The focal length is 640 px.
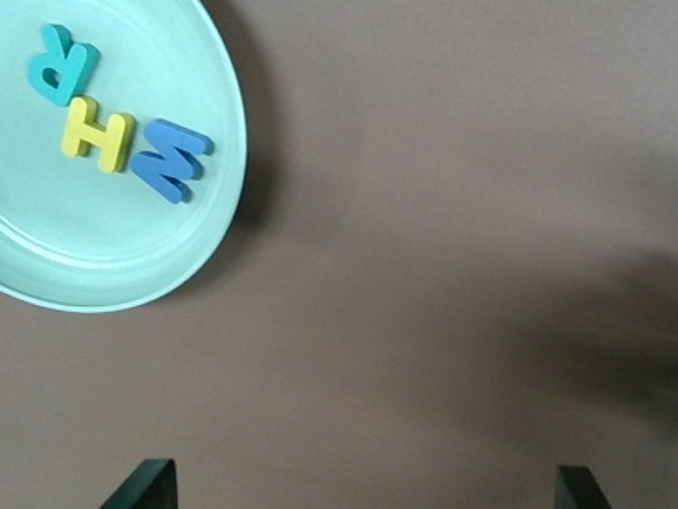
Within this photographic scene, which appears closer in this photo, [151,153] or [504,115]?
[504,115]

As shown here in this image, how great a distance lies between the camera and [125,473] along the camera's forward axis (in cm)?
43.1

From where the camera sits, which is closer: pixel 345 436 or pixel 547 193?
pixel 547 193

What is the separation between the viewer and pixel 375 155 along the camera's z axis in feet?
1.068

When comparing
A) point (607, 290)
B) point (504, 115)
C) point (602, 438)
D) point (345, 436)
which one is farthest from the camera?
point (345, 436)

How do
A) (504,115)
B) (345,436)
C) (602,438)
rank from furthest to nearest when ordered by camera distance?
(345,436) > (602,438) > (504,115)

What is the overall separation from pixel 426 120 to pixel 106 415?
0.888ft

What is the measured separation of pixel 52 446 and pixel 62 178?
185mm

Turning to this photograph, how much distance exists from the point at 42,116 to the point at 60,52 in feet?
0.130

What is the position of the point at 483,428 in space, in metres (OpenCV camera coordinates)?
(0.085, 0.102, 0.371)

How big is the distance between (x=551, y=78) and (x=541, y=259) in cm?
9.2

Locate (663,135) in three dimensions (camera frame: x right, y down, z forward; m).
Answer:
(0.157, -0.058, 0.295)

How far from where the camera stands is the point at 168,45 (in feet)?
1.056

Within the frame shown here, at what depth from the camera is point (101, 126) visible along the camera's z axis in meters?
0.338

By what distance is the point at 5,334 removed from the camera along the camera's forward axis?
408 millimetres

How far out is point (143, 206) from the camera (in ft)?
1.161

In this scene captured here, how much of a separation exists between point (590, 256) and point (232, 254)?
19.2 centimetres

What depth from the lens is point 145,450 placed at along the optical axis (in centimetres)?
42.2

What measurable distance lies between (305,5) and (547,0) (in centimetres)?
11.3

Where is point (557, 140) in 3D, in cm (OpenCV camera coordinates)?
(10.7, -5.6, 30.5)

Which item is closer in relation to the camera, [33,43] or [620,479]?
[33,43]

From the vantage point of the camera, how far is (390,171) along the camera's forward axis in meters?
0.327

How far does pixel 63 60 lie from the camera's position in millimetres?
327
